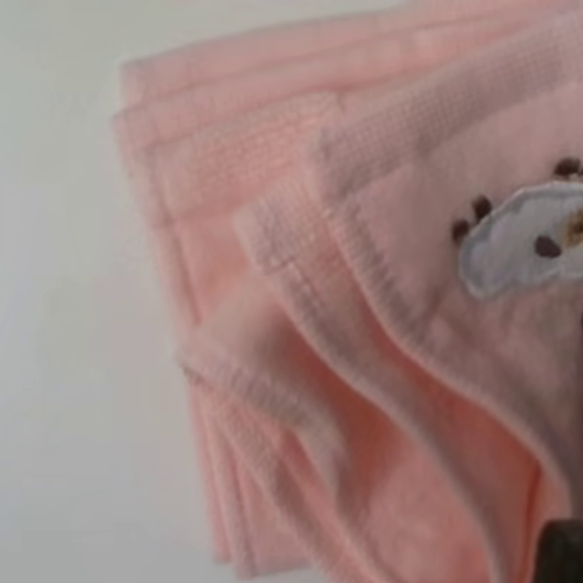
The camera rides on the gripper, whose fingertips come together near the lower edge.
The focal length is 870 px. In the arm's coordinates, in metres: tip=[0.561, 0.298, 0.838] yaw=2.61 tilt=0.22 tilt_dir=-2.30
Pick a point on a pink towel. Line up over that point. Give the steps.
Pink towel: at (392, 379)
Spot straight below the gripper: (210, 406)
Error right in the picture ≈ 0.041 m
Error up in the picture ≈ 0.009 m
Picture right, in the arm's axes = (cos(yaw), sin(yaw)) = (cos(2.61), sin(2.61)) = (-0.862, 0.507)
Picture up, in the arm's axes = (-sin(yaw), cos(yaw)) = (-0.507, -0.862)
Move = error right · picture right + error up · picture up = 0.041 · (-0.862, 0.507) + 0.009 · (-0.507, -0.862) = (-0.040, 0.013) m
Target = tip + move = (0.561, 0.298) + (-0.040, 0.013) = (0.521, 0.311) m
Distance to move = √((-0.040)² + 0.013²) = 0.042 m
Lined up already (within 0.02 m)? 0.042 ≥ 0.02, so no
